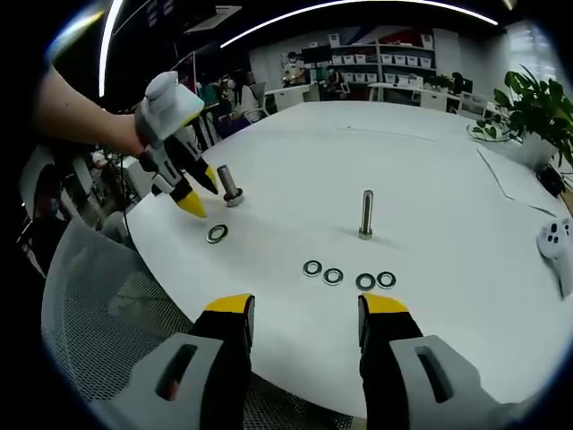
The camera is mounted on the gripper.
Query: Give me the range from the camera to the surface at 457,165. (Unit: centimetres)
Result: 29.0 cm.
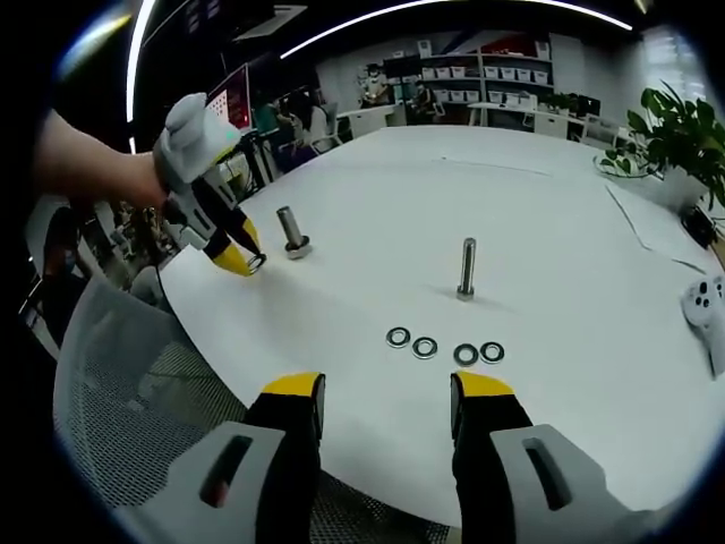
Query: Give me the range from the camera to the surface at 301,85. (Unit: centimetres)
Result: 371.6 cm.
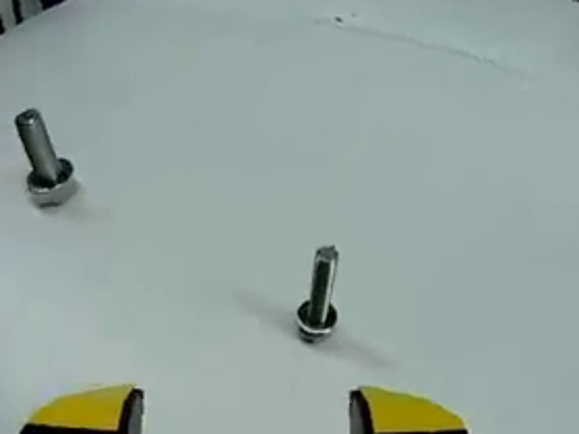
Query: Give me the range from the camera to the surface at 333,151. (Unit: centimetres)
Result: 32.5 cm.
